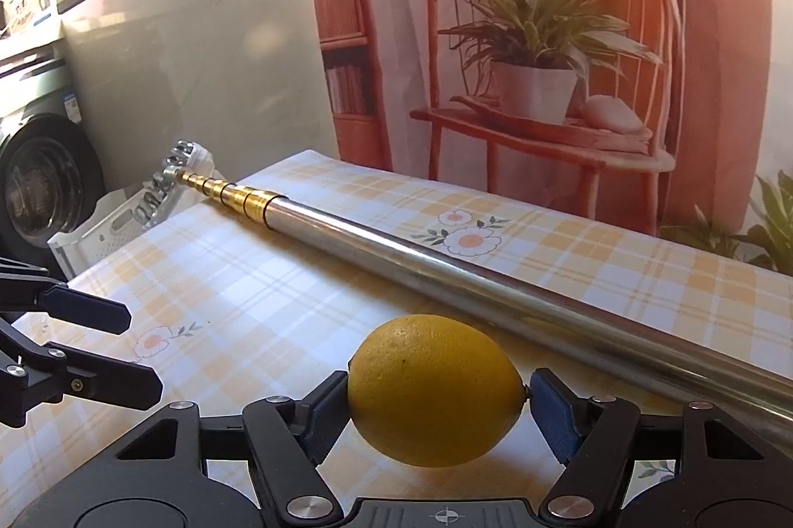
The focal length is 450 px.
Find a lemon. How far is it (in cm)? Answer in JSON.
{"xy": [436, 390], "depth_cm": 11.7}
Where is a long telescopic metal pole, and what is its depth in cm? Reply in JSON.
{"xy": [522, 293], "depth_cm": 21.5}
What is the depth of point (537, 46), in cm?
55.4
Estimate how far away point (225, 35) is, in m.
0.981
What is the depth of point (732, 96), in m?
0.416
